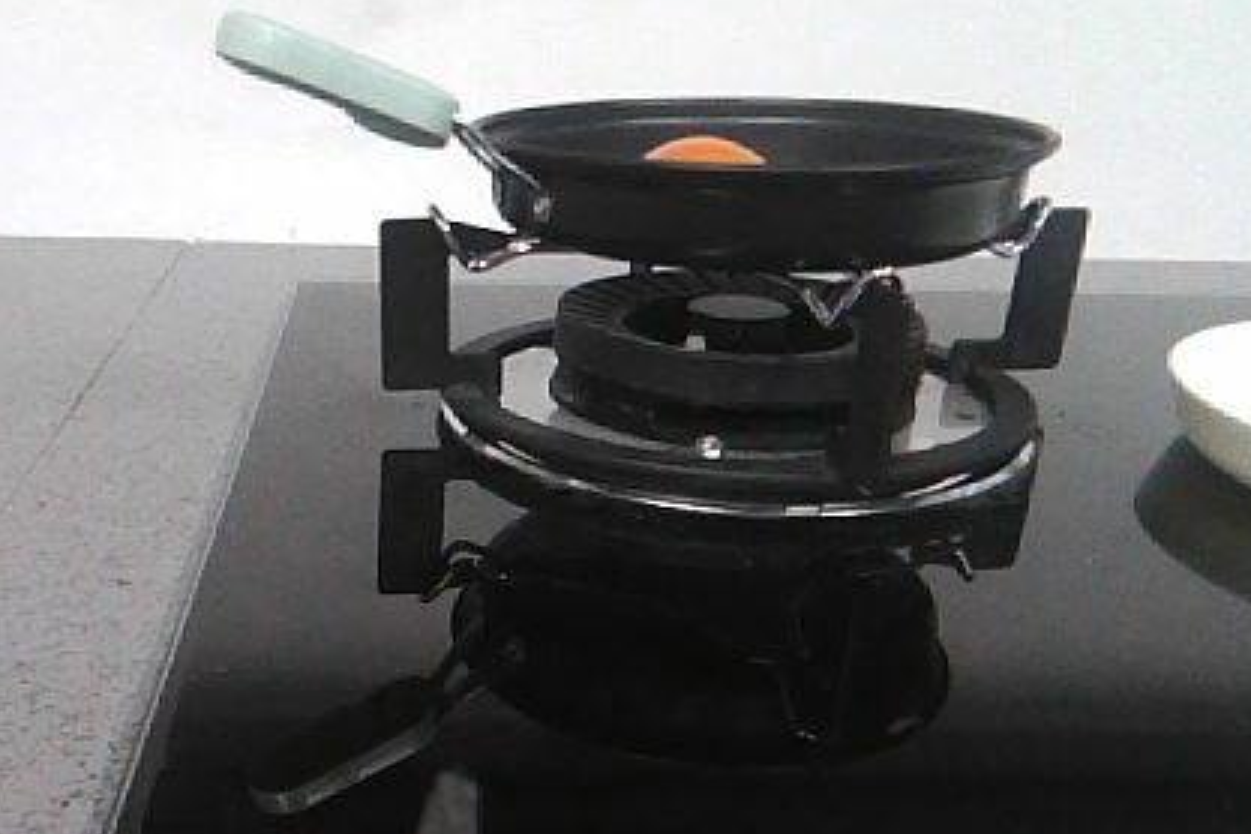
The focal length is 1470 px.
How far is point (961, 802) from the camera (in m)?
0.267
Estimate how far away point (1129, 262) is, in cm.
71.0
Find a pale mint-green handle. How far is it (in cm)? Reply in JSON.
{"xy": [403, 106], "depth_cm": 37.0}
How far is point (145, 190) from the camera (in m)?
0.697
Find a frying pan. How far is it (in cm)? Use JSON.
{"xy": [871, 181], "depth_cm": 35.5}
